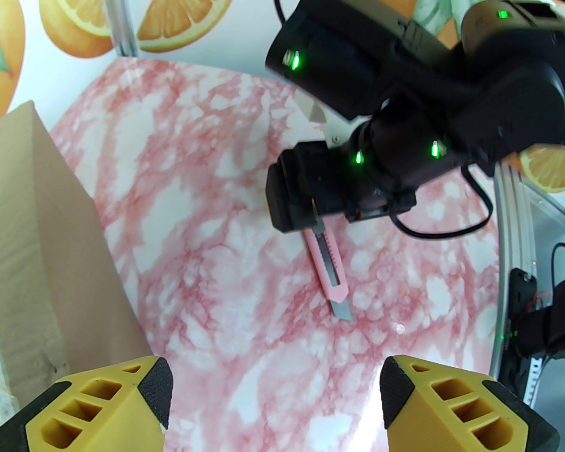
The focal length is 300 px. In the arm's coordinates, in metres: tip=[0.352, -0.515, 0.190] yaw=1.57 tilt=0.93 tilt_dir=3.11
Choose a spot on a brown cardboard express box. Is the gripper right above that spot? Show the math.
Brown cardboard express box: at (53, 242)
Where the gripper would land: (252, 364)
Offset right in the picture: about -0.117 m
Offset up in the picture: about 0.054 m
Picture right, in the arm's axes = (cos(yaw), sin(yaw)) = (cos(1.57), sin(1.57)) = (0.001, 1.000)
Picture up, in the arm's axes = (-sin(yaw), cos(yaw)) = (-1.000, 0.001)
Move = offset right * picture right + offset up * picture up = -0.117 * (0.001, 1.000) + 0.054 * (-1.000, 0.001) = (-0.054, -0.117) m
New position = tip + move = (0.352, -0.515) + (-0.054, -0.117) = (0.298, -0.632) m
Distance to move = sqrt((-0.054)^2 + (-0.117)^2) = 0.129 m
Lined up (within 0.02 m)? 0.129 >= 0.02, so no
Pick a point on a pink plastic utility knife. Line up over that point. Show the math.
Pink plastic utility knife: at (329, 260)
Where the gripper would land: (252, 364)
Offset right in the picture: about 0.077 m
Offset up in the picture: about 0.100 m
Picture right, in the arm's axes = (cos(yaw), sin(yaw)) = (cos(1.57), sin(1.57)) = (0.001, 1.000)
Picture up, in the arm's axes = (-sin(yaw), cos(yaw)) = (-1.000, 0.001)
Move = offset right * picture right + offset up * picture up = 0.077 * (0.001, 1.000) + 0.100 * (-1.000, 0.001) = (-0.100, 0.077) m
New position = tip + move = (0.352, -0.515) + (-0.100, 0.077) = (0.252, -0.438) m
Distance to move = sqrt((-0.100)^2 + 0.077^2) = 0.126 m
Lined up already (within 0.02 m)? 0.126 >= 0.02, so no
